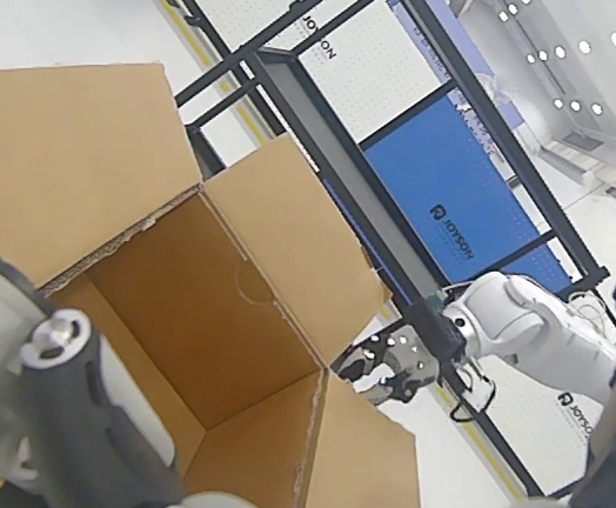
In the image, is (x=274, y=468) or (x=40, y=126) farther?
(x=274, y=468)

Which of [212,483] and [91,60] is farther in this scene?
[91,60]

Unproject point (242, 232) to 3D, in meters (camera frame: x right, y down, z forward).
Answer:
(-0.064, -0.022, 0.574)

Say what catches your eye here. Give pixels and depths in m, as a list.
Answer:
- box (46, 134): 0.340 m

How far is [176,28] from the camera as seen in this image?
10.025 ft

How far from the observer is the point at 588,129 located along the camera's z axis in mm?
6312

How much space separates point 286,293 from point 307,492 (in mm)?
205

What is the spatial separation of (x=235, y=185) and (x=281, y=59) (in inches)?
31.26

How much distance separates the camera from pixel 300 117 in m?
1.131

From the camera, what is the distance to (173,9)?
10.290 ft

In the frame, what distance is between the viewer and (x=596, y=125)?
20.636ft

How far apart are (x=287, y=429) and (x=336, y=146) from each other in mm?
854

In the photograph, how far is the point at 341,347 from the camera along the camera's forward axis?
0.623m

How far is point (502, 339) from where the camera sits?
73.0cm

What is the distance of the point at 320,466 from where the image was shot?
1.552 feet

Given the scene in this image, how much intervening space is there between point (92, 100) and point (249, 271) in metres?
0.240

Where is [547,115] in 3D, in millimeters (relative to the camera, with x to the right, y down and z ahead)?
(2838, -1621, 6293)
